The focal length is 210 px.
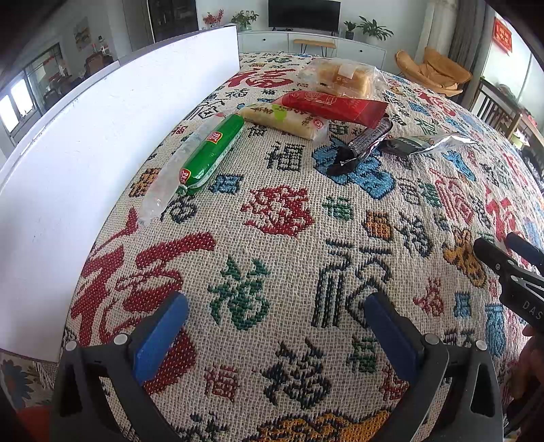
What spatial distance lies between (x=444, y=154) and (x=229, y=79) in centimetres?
34.5

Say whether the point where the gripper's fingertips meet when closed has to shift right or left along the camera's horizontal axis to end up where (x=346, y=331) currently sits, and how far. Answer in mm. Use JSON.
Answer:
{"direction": "right", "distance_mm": 39}

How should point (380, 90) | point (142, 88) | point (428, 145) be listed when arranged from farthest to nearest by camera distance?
point (380, 90) → point (428, 145) → point (142, 88)

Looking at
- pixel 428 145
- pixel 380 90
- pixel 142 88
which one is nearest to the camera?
pixel 142 88

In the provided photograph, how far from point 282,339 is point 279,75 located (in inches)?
14.69

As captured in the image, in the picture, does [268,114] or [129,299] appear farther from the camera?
[268,114]

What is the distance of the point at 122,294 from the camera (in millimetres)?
108

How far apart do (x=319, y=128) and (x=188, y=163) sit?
4.65 inches

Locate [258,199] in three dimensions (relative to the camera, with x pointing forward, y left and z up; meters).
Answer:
(0.145, 0.012, 0.025)

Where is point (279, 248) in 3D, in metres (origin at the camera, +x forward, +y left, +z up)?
(0.126, -0.002, -0.009)

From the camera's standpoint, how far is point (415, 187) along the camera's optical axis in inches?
6.09

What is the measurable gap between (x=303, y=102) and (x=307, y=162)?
0.073 metres

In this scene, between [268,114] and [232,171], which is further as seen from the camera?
[268,114]

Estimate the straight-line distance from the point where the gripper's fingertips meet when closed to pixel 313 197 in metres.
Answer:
0.068

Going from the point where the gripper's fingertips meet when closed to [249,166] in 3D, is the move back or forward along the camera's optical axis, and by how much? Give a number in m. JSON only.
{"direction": "forward", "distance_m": 0.030}

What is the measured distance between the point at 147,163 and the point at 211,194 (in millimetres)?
92

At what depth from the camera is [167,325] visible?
0.081 metres

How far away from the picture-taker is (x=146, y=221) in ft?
0.445

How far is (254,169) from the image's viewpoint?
0.520 feet

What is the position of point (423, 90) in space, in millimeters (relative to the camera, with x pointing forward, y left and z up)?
(336, -379, 368)

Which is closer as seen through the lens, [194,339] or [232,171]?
[194,339]

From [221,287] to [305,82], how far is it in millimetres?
323

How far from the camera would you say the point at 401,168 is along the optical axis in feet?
0.545

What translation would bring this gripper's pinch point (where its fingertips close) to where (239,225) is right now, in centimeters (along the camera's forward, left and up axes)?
(0.3, 2.3, 4.0)

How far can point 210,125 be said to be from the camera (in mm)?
167

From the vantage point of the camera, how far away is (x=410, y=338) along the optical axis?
0.205ft

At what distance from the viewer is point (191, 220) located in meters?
0.136
